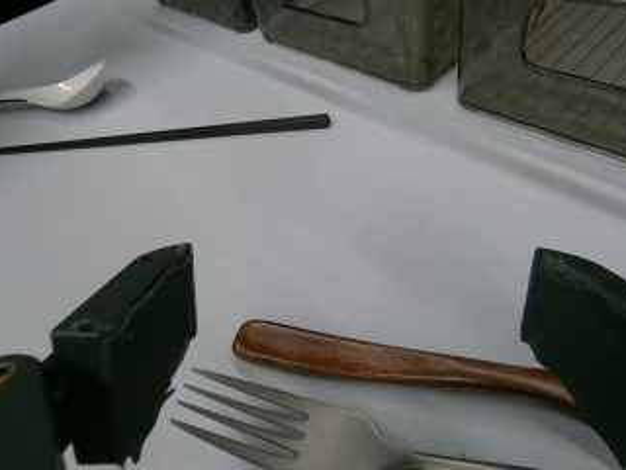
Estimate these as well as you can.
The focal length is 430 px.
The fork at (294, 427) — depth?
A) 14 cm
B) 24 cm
A) 14 cm
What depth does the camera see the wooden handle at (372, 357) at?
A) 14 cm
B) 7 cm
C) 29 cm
A) 14 cm
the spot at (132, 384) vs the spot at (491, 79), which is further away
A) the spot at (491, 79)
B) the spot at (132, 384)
A) the spot at (491, 79)
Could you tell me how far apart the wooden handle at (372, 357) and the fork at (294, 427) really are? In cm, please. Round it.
3 cm.
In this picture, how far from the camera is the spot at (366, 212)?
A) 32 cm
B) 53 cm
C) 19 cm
C) 19 cm
